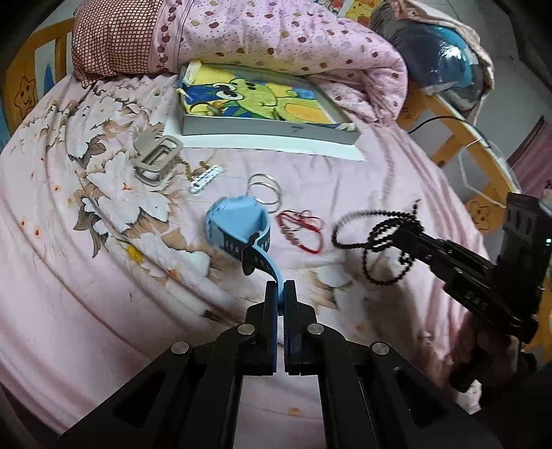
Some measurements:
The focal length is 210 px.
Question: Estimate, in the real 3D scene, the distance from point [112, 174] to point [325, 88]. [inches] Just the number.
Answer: 21.7

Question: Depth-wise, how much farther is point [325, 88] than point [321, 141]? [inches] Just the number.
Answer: 4.4

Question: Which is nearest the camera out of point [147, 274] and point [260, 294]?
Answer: point [147, 274]

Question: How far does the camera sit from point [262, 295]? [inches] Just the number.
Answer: 7.1

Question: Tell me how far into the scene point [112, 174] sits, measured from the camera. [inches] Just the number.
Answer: 7.3

